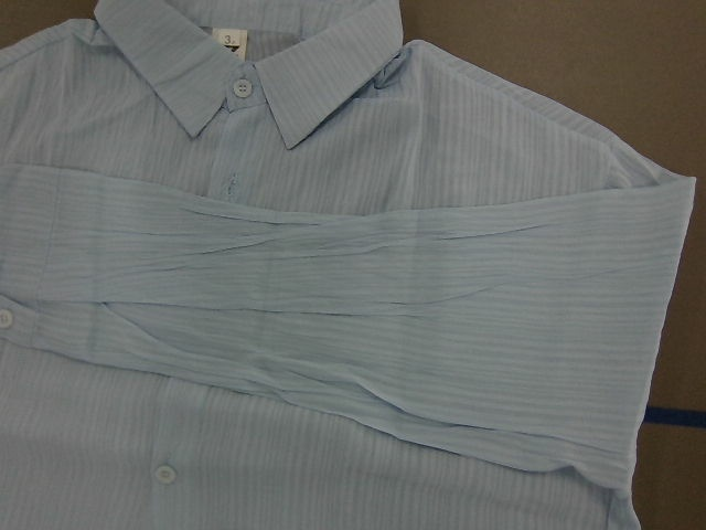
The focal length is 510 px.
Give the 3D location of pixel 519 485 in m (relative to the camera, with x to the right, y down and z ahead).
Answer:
(0.097, 0.131, 0.302)

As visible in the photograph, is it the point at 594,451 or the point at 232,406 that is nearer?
the point at 594,451

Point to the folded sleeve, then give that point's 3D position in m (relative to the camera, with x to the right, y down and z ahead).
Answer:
(332, 332), at (-0.014, 0.044, 0.322)

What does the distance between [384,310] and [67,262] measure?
213 millimetres

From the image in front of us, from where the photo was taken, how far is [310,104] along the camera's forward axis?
0.340 m

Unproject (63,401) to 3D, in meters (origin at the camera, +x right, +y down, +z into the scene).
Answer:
(-0.187, 0.089, 0.328)

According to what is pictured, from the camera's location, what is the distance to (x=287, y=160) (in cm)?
34.0

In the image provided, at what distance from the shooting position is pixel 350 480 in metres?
0.310

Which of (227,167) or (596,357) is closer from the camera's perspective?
(596,357)

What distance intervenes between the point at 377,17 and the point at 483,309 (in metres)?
0.204

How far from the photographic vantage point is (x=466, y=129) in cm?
33.5

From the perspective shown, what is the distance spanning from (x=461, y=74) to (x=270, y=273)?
183mm

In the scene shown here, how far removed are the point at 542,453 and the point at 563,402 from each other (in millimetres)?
32

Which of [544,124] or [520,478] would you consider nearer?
[520,478]

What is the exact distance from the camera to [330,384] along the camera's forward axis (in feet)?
1.041

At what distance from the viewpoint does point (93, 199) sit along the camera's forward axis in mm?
345

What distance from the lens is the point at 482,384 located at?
0.311 metres

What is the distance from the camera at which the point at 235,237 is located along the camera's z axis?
33.5cm
